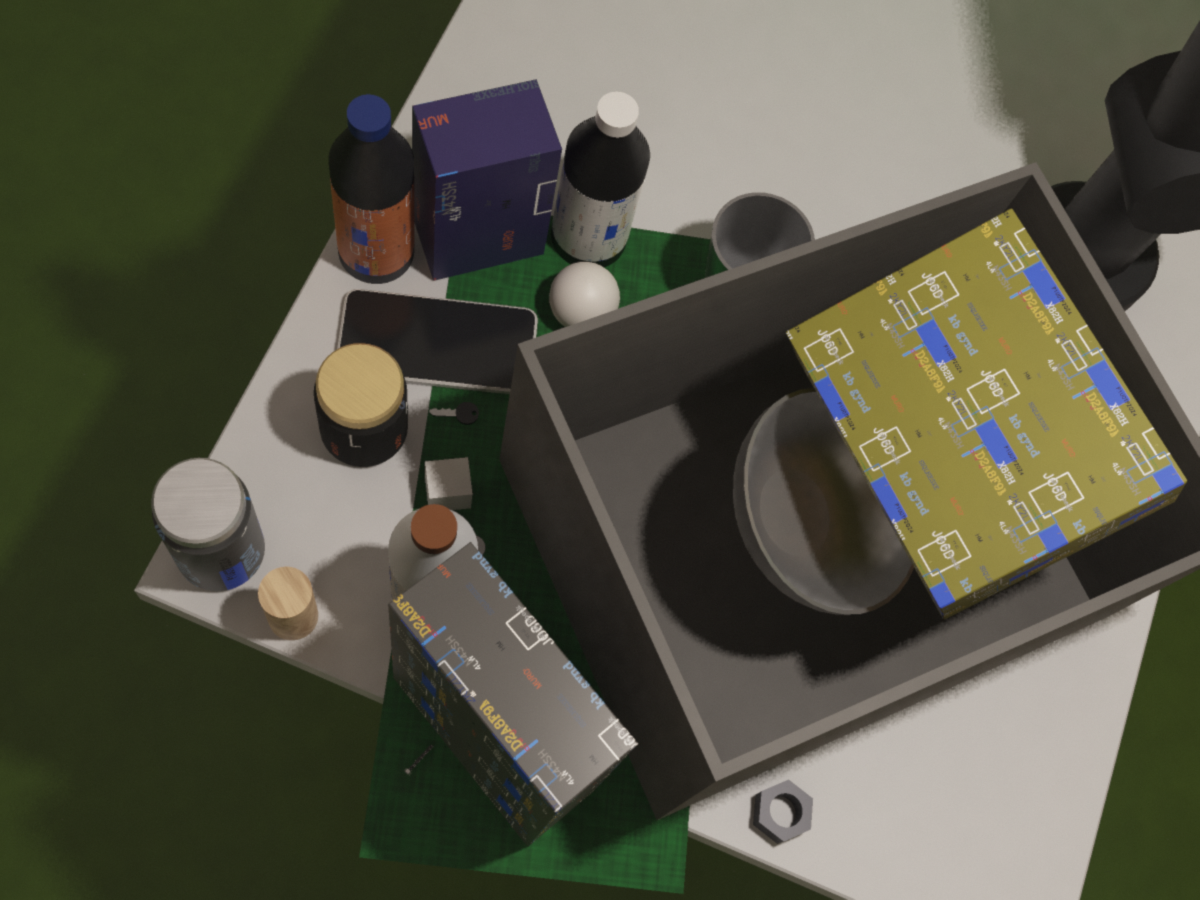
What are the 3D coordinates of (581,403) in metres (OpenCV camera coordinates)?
(-0.014, -0.034, 1.053)

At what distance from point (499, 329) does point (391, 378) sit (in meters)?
0.144

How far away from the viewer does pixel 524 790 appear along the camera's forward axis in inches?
33.86

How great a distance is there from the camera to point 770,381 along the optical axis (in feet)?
3.837

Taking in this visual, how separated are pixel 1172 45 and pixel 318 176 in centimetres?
108.1

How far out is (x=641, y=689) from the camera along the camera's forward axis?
36.74 inches

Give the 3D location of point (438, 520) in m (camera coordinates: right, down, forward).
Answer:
(-0.104, 0.045, 0.919)

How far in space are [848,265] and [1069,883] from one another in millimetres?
487

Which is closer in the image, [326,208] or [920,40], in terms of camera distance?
[920,40]

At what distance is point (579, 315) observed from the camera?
3.690 feet

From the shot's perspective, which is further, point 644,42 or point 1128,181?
point 644,42

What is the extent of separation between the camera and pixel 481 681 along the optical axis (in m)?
0.833

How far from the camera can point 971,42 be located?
131.9cm

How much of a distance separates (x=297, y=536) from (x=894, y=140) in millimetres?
629

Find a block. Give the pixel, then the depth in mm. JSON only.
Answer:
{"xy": [449, 483], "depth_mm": 1073}

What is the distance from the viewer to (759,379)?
1169 mm

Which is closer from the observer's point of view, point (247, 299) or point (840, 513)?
point (840, 513)

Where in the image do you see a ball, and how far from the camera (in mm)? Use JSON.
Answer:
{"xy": [583, 293], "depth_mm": 1119}

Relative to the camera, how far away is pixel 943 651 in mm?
1107
